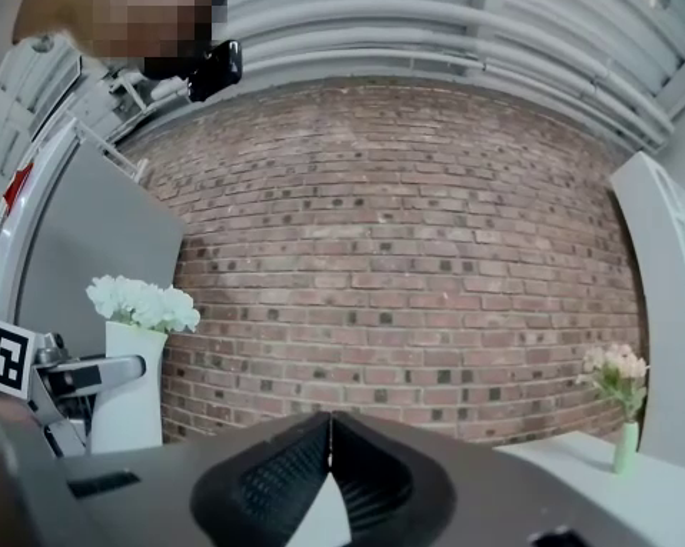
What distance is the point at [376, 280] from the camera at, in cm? 68.6
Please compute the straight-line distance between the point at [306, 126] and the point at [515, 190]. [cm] 97.3
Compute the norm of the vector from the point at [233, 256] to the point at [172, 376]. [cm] 53.5
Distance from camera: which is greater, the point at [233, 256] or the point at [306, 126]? point at [306, 126]
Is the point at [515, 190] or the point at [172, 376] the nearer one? point at [172, 376]
